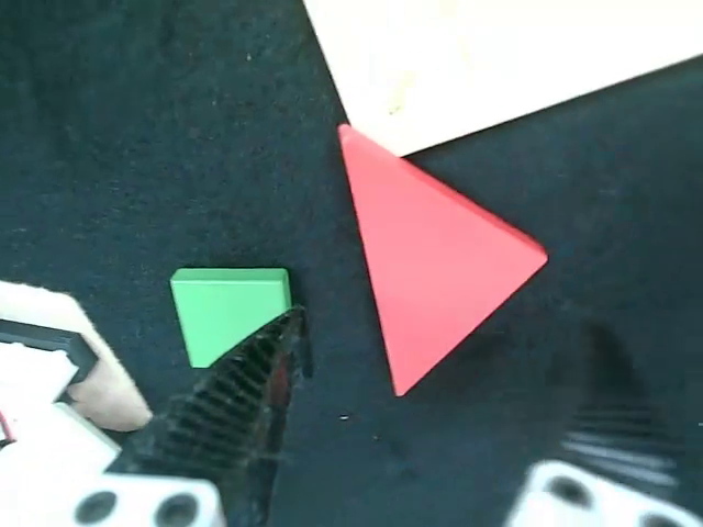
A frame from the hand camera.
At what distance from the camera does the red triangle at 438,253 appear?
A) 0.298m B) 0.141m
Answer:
B
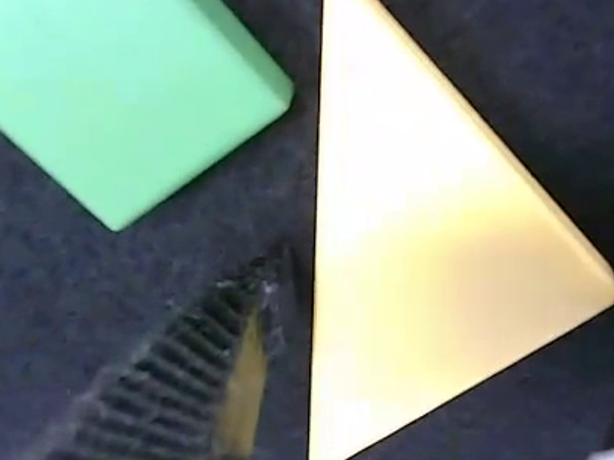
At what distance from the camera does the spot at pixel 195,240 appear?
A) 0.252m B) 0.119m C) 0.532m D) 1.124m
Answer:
B
